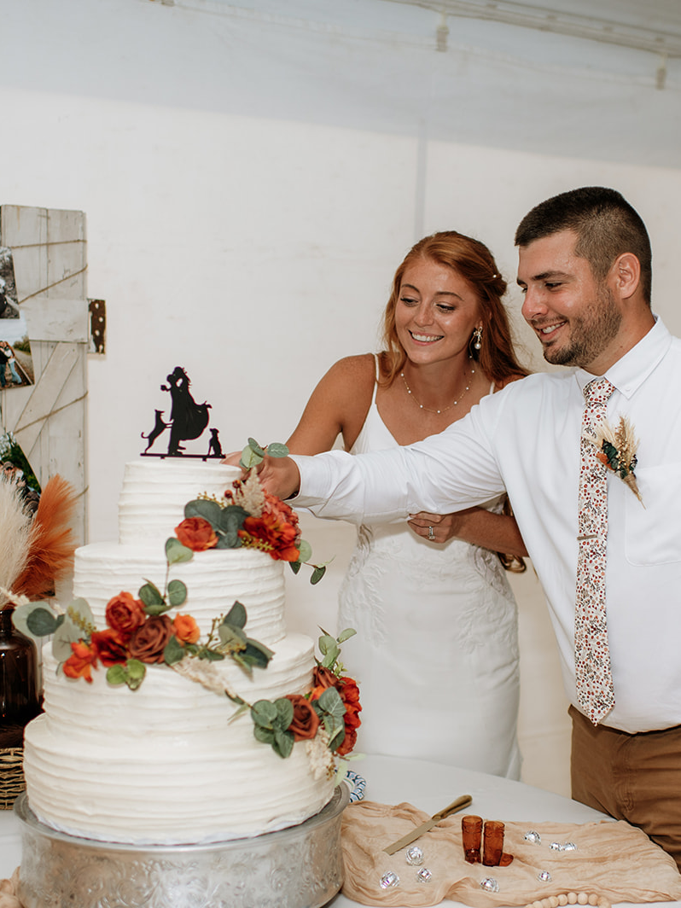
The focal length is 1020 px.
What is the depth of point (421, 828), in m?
1.854
